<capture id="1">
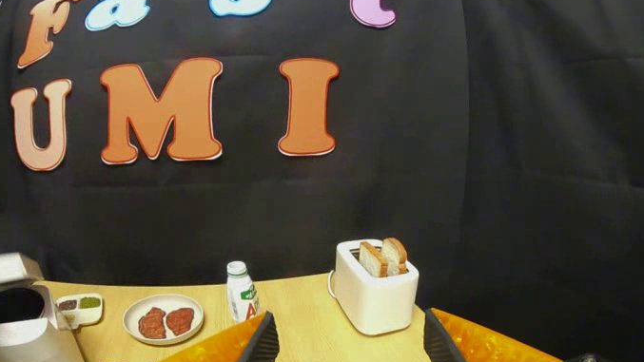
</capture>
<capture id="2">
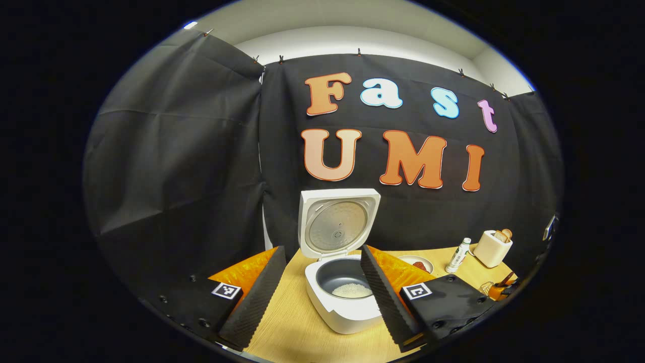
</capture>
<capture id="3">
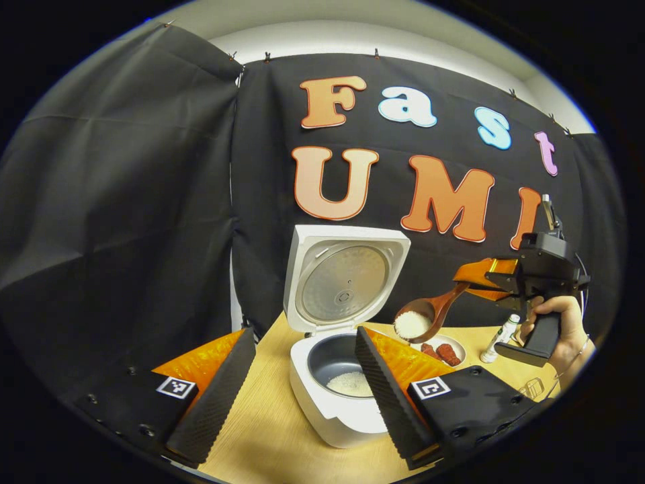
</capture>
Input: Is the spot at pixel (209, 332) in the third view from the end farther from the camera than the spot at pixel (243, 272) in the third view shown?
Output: No
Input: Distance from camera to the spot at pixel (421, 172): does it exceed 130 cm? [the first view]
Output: No
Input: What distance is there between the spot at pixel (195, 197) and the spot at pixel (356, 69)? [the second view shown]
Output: 112.6 cm
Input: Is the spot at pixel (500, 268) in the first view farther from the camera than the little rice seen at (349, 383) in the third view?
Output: Yes
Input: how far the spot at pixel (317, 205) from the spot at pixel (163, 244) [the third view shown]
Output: 56.8 cm
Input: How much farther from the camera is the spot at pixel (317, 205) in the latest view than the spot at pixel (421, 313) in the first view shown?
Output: 20.5 cm
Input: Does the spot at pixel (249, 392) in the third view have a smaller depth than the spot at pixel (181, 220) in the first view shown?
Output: Yes
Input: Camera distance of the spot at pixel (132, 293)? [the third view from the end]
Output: 68.1 cm
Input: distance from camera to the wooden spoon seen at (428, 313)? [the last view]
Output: 29.0 cm
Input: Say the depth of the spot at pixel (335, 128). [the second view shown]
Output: 80.4 cm
